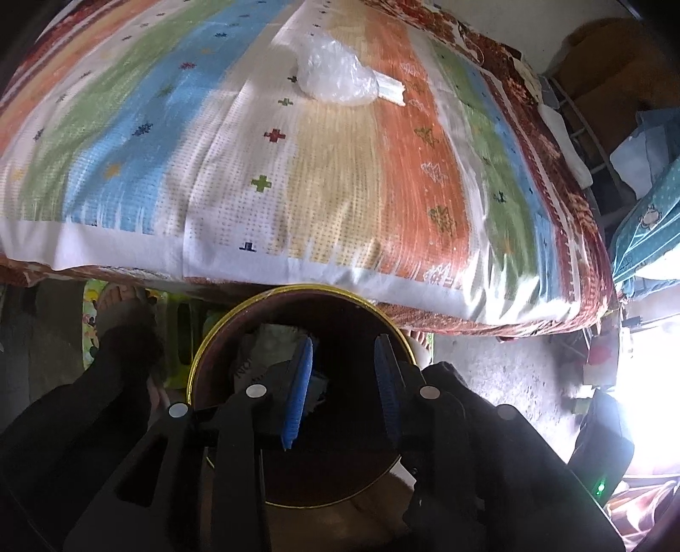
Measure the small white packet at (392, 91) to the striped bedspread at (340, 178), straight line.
Straight line: 21.6 cm.

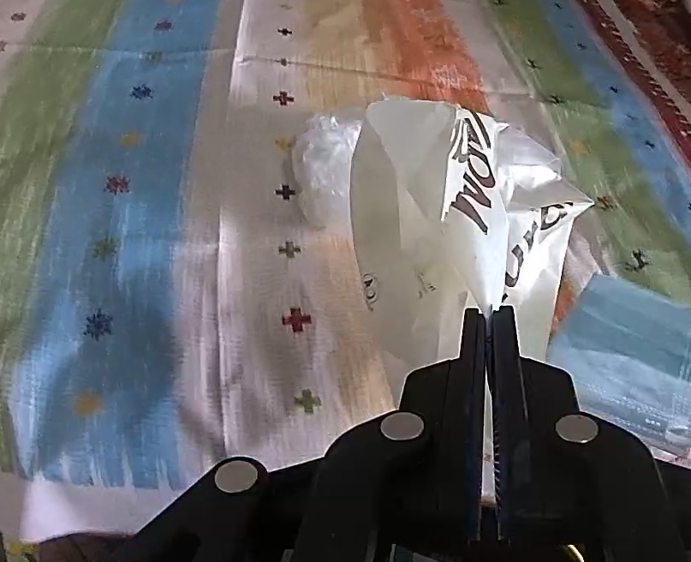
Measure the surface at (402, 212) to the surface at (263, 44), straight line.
Straight line: 45.2 cm.

